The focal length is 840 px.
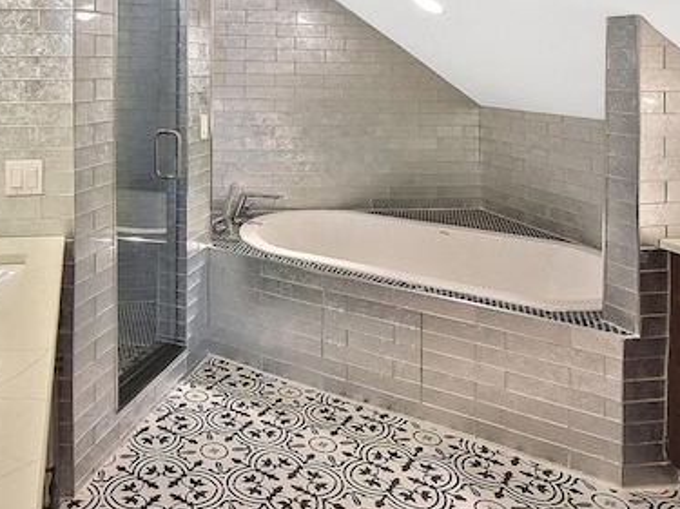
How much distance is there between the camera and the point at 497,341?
10.3 ft

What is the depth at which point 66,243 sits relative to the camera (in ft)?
8.81

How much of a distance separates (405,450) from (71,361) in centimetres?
125

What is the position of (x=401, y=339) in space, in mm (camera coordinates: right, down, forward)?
(245, 341, 3409)

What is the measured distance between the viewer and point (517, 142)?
4646 mm

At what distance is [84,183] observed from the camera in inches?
109

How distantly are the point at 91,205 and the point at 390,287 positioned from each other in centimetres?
124

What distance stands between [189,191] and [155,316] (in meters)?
0.59

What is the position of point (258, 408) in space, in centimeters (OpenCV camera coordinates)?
(-34, 64, 351)

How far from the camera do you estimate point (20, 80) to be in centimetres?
260

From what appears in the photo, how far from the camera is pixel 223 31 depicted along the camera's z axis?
474cm

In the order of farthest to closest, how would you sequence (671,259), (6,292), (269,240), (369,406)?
(269,240), (369,406), (671,259), (6,292)

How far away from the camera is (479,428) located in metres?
3.26

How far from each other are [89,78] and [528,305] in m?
1.76

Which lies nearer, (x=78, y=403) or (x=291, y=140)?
(x=78, y=403)

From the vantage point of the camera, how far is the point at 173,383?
12.1ft

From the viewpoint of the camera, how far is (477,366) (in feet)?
10.5

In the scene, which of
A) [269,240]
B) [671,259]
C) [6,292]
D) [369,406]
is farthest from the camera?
[269,240]

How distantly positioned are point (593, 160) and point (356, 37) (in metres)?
1.64

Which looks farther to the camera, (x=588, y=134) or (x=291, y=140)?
(x=291, y=140)

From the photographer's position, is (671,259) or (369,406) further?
(369,406)

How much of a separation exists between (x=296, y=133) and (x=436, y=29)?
46.3 inches

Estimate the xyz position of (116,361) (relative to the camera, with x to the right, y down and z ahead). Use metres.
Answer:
(-0.85, 0.41, 3.17)
